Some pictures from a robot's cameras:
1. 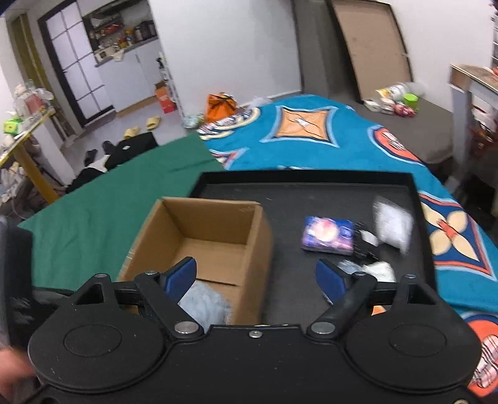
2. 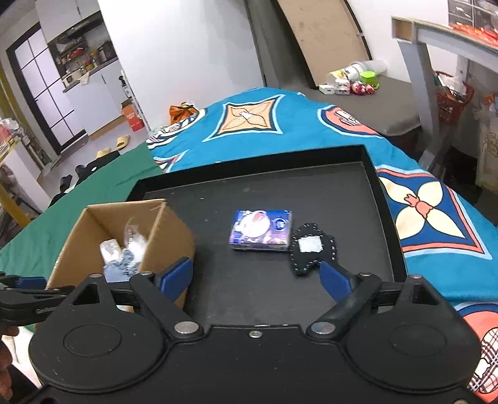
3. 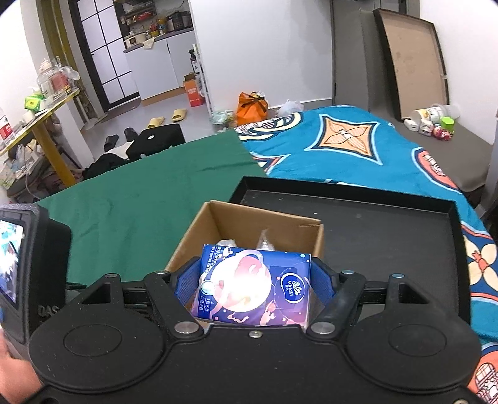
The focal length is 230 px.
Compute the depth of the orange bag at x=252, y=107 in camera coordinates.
1213 millimeters
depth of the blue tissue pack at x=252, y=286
111 millimeters
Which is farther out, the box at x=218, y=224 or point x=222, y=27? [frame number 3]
point x=222, y=27
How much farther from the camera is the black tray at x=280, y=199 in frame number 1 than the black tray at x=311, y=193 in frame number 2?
82 millimeters
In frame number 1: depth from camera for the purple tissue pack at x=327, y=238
289 millimeters
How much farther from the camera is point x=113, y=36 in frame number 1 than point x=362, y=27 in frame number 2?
1089 millimeters
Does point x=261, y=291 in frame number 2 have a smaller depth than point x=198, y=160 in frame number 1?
yep
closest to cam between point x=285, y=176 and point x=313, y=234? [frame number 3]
point x=313, y=234
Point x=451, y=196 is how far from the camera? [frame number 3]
317 millimeters
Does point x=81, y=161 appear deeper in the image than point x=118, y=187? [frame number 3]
yep
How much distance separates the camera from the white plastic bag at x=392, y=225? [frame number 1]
268 millimeters
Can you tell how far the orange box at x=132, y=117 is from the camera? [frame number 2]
1654 millimeters
